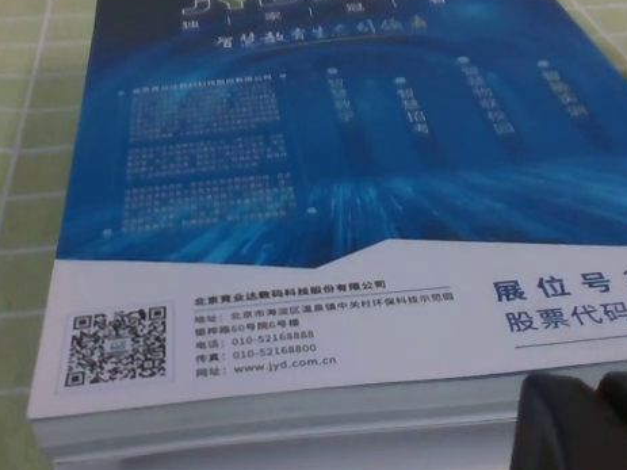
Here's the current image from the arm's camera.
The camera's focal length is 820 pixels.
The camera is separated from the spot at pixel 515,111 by 12.1 inches.
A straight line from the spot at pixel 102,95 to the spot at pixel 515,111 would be 6.3 inches long.
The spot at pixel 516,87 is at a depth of 12.6 inches.
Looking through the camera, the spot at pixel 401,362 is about 8.6 inches away.
